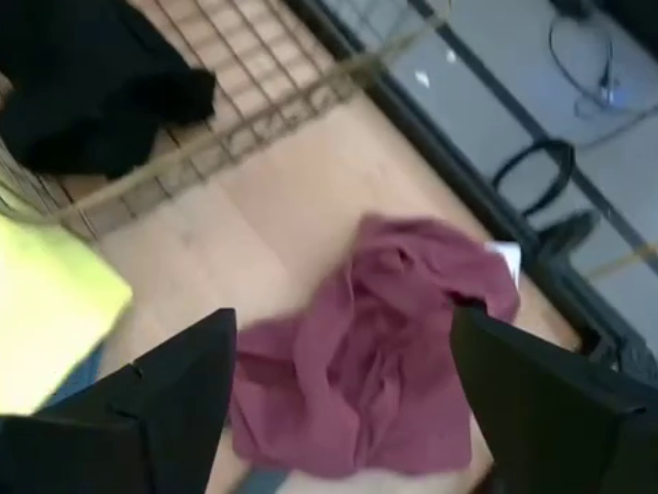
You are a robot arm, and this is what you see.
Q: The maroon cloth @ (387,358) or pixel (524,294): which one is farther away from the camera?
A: pixel (524,294)
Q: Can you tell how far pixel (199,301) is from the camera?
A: 302 millimeters
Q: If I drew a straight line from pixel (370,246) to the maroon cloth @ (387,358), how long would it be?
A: 76 millimeters
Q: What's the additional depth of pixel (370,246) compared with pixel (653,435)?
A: 239 millimeters
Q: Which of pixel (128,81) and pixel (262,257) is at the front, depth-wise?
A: pixel (128,81)
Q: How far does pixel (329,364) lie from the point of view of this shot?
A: 302 millimeters
